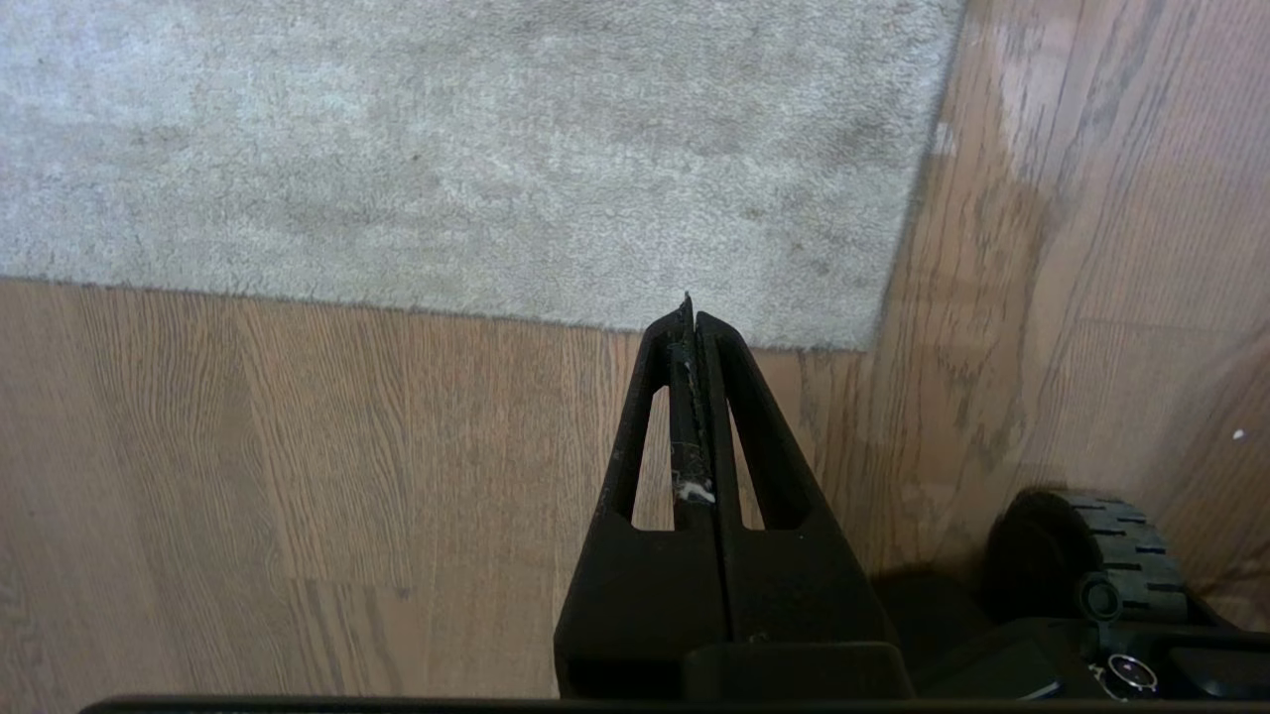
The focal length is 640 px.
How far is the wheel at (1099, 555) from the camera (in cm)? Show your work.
True span: about 13.5 cm
Endpoints: (986, 554), (1169, 557)
Apparent span = sqrt((1169 - 986)^2 + (557 - 554)^2) = 183 px
Distance = focal length * true span / apparent span = 640 * 13.5 / 183 = 47.2 cm
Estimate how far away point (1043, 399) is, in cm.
50.3
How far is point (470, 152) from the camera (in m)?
0.432
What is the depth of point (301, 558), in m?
0.602
